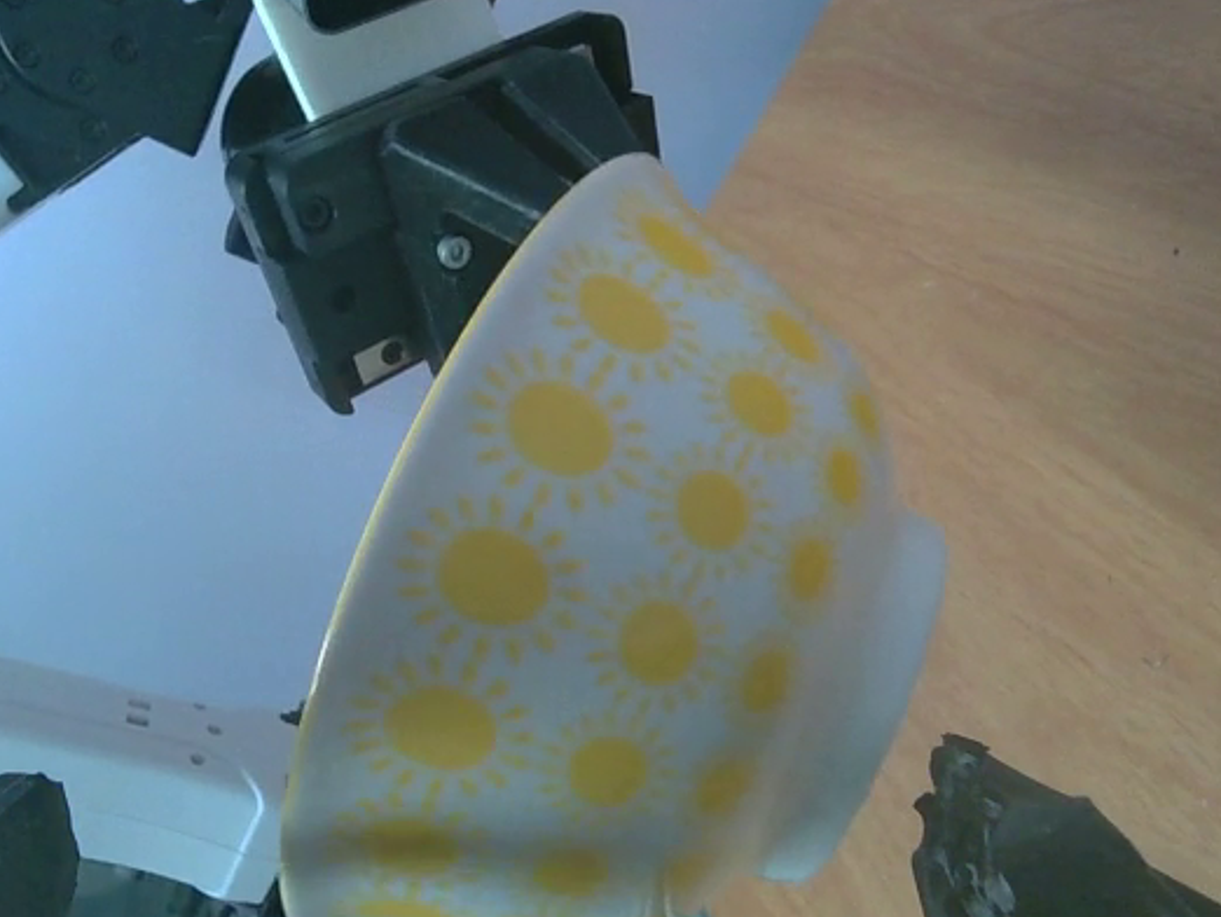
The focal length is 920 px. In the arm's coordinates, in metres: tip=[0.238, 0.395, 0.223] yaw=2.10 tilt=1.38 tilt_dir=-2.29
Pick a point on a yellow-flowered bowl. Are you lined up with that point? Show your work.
Yellow-flowered bowl: at (628, 637)
Where the gripper would land if lowered straight down: (668, 872)
Error right in the picture ≈ 0.021 m, after correcting for the viewing angle (in raw pixels, the point is left of the landing spot)
Error up in the picture ≈ 0.012 m
Picture right, in the arm's axes = (cos(yaw), sin(yaw)) = (cos(2.10), sin(2.10)) = (-0.505, 0.863)
Picture up, in the arm's axes = (-sin(yaw), cos(yaw)) = (-0.863, -0.505)
Move = error right × picture right + error up × picture up = 0.021 × (-0.505, 0.863) + 0.012 × (-0.863, -0.505) = (-0.021, 0.012) m
Goal = tip + move = (0.238, 0.395) + (-0.021, 0.012) = (0.217, 0.407) m
Distance to move = √((-0.021)² + 0.012²) = 0.024 m
Lined up (within 0.02 m)? 0.024 ≥ 0.02, so no
